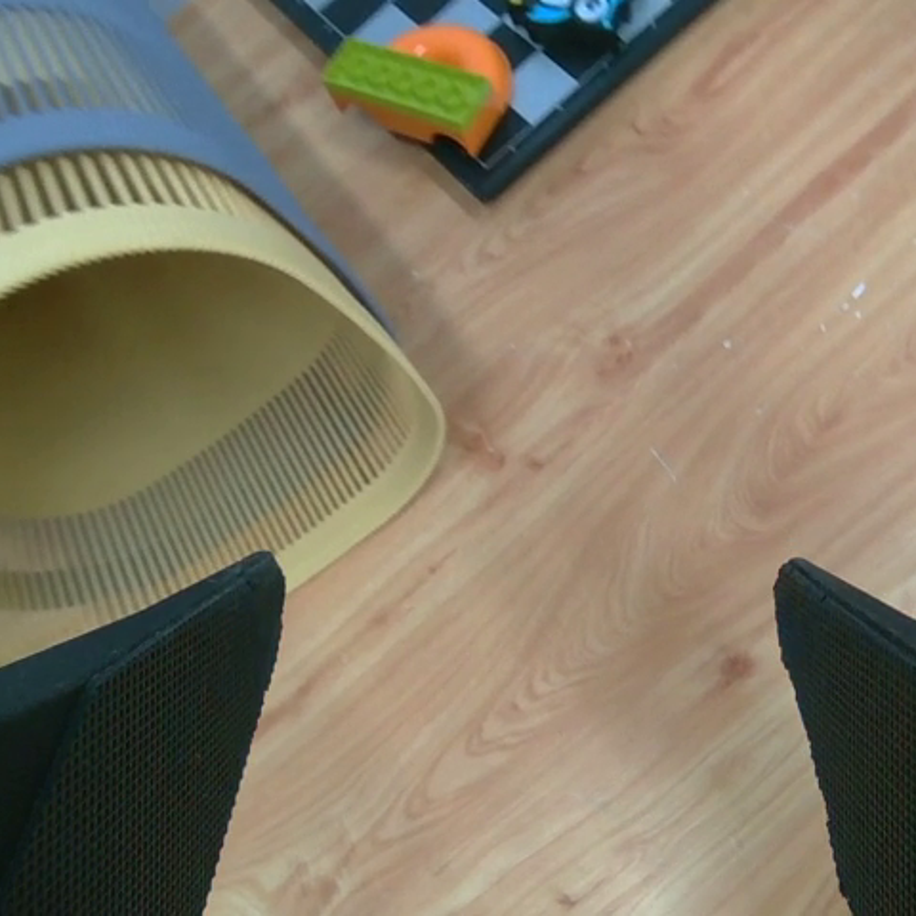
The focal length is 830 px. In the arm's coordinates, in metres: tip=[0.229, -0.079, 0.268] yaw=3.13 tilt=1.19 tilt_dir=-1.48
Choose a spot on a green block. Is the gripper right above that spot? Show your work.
Green block: pixel (376, 75)
Where the gripper would land: (669, 667)
Offset right in the image ≈ -0.147 m
Offset up in the image ≈ 0.319 m
Image right, in the arm's axes = (cos(yaw), sin(yaw)) = (cos(3.13), sin(3.13)) = (-1.000, 0.012)
Image up, in the arm's axes = (-sin(yaw), cos(yaw)) = (-0.012, -1.000)
Move = offset right * image right + offset up * image up = -0.147 * (-1.000, 0.012) + 0.319 * (-0.012, -1.000) = (0.143, -0.321) m
Target = tip + move = (0.229, -0.079) + (0.143, -0.321) = (0.372, -0.400) m
Distance to move = sqrt(0.143^2 + (-0.321)^2) = 0.351 m
Lined up (within 0.02 m)? 0.351 >= 0.02, so no
